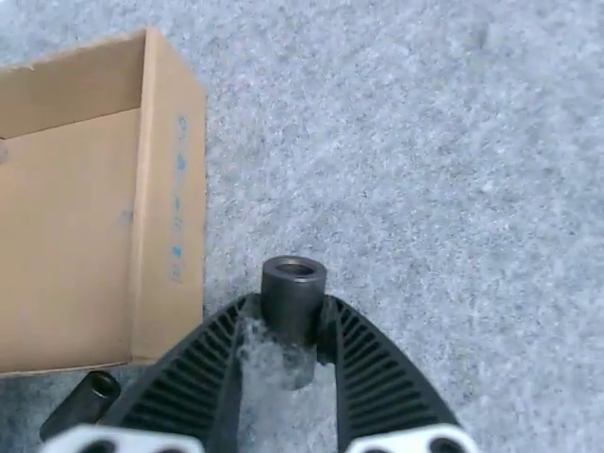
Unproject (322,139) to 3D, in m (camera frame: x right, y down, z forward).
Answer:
(0.005, -0.045, 0.217)

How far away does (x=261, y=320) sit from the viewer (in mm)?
117

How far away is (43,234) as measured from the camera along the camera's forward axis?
9.53 inches

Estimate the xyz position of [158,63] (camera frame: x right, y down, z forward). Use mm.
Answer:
(-71, -75, 195)

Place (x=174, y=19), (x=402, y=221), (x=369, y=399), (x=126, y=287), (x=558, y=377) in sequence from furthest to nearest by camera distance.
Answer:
(x=174, y=19) > (x=126, y=287) > (x=402, y=221) > (x=558, y=377) > (x=369, y=399)

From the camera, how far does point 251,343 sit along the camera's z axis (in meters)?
0.109

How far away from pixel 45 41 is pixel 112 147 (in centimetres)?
12.2

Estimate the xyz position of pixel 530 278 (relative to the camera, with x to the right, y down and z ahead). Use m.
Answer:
(0.089, 0.021, 0.174)

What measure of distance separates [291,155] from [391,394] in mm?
152

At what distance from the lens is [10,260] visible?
0.242 meters

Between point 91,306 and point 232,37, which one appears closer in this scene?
point 91,306

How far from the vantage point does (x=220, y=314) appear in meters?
0.112

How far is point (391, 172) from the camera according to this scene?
0.203m

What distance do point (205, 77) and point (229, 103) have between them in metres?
0.026

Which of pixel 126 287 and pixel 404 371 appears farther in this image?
pixel 126 287

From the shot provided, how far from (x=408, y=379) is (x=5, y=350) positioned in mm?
230

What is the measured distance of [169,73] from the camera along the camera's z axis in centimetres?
20.3

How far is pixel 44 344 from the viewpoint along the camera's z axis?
0.221 meters

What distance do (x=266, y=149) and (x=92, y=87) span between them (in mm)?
103

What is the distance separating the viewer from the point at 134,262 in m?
0.166

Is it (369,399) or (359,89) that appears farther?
(359,89)

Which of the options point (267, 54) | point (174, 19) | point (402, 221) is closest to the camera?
point (402, 221)

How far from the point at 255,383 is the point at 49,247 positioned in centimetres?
18.9
